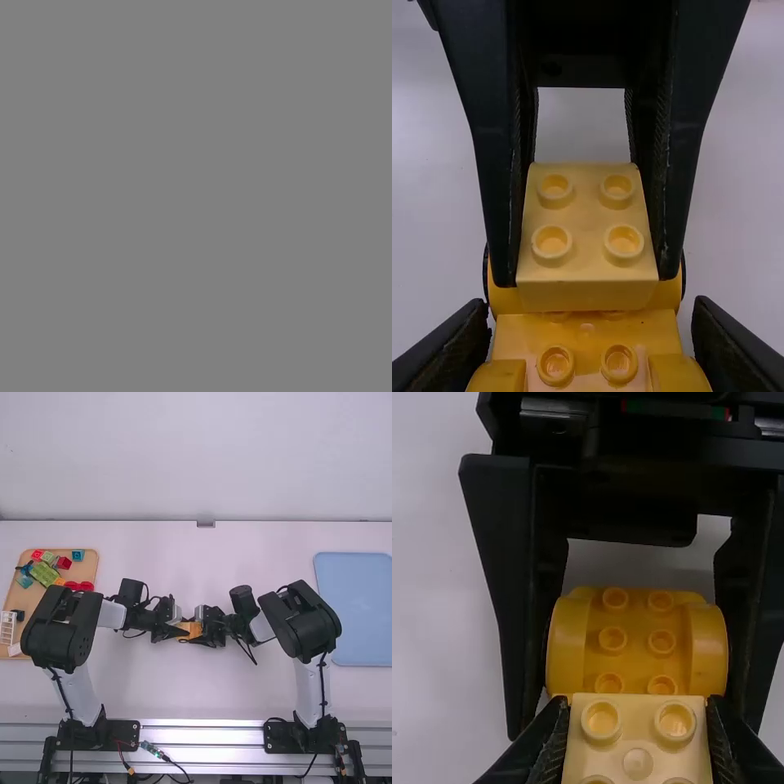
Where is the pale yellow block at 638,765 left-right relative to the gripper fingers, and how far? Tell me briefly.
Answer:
Best guess: 0.001 metres to the right.
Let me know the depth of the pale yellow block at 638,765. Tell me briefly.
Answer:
Roughly 0.086 metres from the viewpoint.
